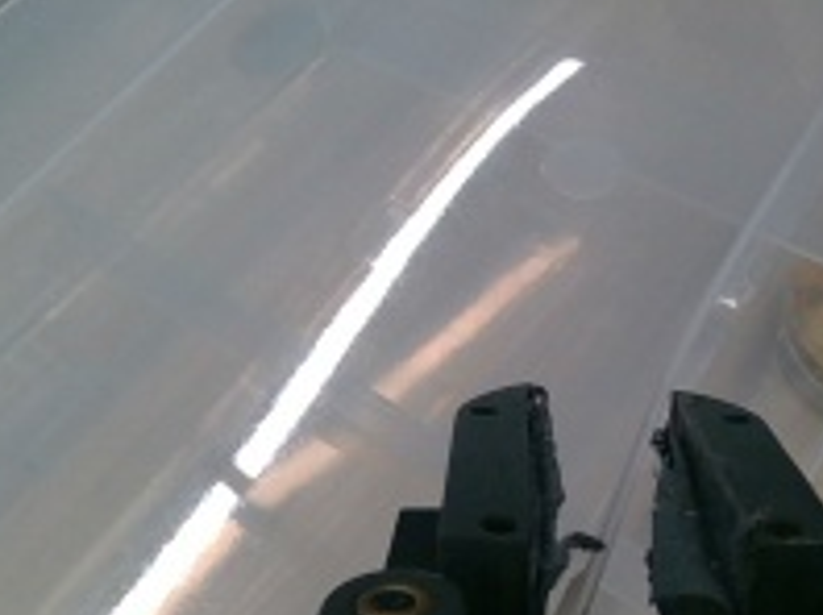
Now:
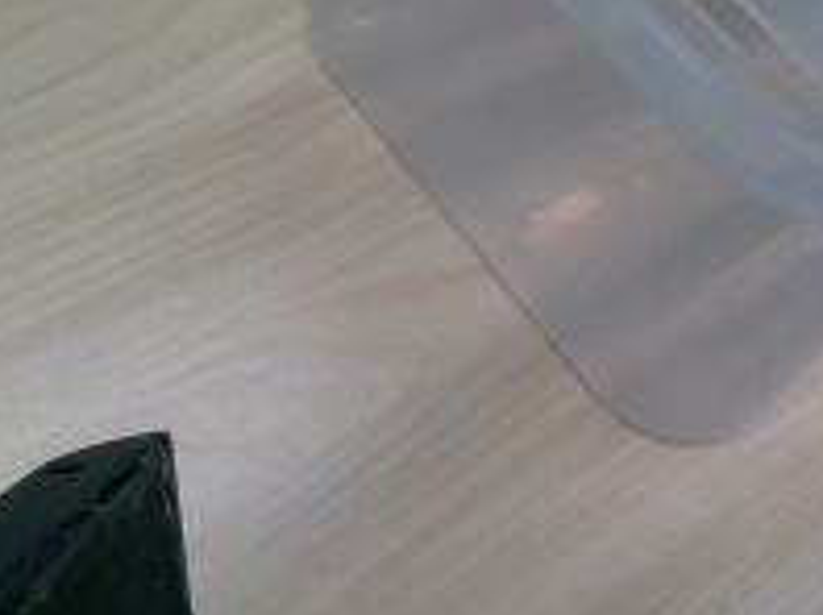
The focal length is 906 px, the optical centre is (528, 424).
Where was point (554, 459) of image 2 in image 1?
out of view
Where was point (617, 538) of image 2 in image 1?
out of view
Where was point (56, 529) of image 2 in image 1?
on the gripper
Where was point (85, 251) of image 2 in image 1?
out of view
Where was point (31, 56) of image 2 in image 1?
out of view
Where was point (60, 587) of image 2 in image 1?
on the gripper
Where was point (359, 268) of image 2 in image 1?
out of view
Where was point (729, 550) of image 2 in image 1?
out of view
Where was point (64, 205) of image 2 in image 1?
out of view
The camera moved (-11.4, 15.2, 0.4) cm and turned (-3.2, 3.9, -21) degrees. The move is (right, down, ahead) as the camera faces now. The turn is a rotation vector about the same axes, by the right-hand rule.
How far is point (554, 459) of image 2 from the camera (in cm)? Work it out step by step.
Same point in image 1: out of view, so can't triangulate
Depth: about 20.8 cm
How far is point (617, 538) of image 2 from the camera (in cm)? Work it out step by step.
Same point in image 1: out of view, so can't triangulate
Depth: about 20.2 cm
